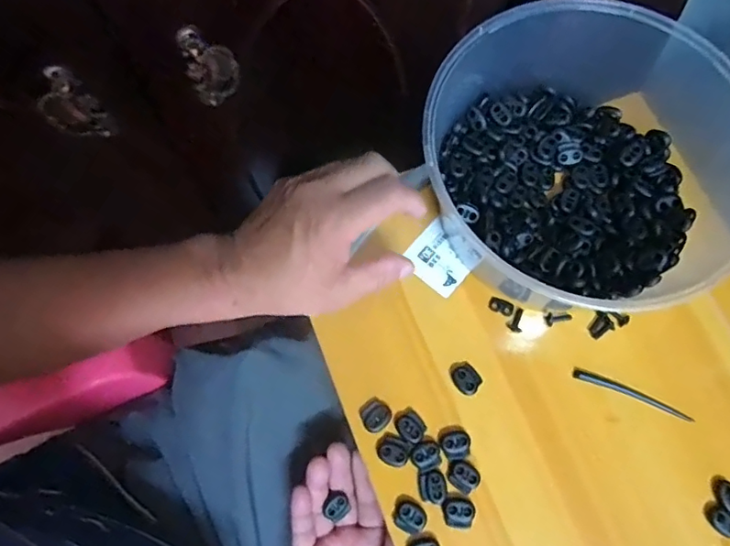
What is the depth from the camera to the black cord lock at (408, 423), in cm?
38.7
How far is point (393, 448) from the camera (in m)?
0.378
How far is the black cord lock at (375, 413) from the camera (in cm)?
39.0
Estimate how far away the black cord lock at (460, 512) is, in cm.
36.7
